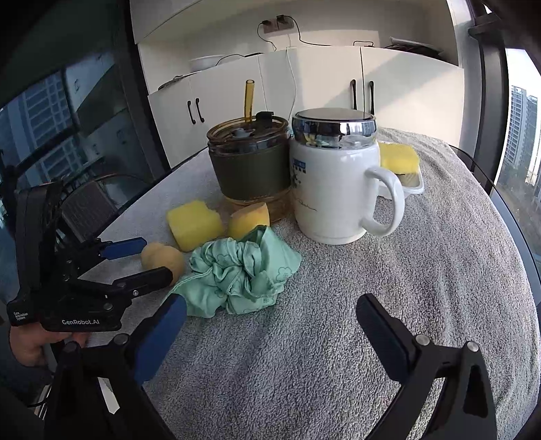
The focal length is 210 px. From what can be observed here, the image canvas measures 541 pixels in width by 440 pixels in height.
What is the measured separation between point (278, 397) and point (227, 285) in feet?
0.284

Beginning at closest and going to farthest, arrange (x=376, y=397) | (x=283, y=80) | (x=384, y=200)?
(x=376, y=397), (x=384, y=200), (x=283, y=80)

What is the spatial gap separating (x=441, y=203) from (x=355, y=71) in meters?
0.567

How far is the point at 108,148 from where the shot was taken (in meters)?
1.390

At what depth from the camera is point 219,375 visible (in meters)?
0.116

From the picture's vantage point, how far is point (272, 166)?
0.635 feet

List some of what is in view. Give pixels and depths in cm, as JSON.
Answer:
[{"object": "yellow sponge", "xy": [398, 156], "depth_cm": 23.8}, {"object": "green cloth", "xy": [241, 272], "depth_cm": 14.4}, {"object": "tan sponge", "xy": [163, 259], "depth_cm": 17.5}]

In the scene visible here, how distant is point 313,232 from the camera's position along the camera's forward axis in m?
0.202

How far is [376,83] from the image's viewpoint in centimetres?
52.7

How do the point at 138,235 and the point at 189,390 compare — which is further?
the point at 138,235

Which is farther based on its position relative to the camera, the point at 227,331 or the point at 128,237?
the point at 128,237

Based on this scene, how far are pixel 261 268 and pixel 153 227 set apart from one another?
8.49 inches

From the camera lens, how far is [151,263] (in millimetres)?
172

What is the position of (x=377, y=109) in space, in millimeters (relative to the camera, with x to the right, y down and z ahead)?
(365, -389, 583)

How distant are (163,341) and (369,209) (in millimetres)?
185

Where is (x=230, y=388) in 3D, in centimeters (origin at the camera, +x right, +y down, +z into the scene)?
(-2.8, 11.4, 10.8)

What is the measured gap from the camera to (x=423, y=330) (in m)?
0.113

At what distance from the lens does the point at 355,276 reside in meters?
0.169
